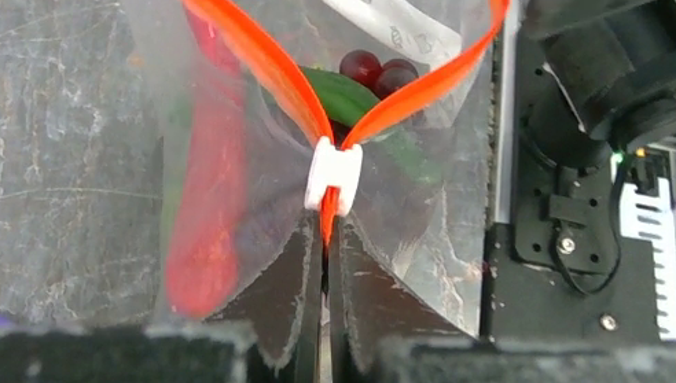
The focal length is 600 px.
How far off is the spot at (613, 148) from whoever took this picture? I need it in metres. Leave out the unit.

0.346

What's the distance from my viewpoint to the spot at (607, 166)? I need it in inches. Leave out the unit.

16.7

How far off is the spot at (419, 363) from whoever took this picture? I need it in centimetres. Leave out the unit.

3.4

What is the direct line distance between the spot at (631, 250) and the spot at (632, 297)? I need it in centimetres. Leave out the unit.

3.2

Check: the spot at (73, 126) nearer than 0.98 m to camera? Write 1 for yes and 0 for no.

1

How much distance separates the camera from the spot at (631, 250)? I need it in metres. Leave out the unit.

0.411

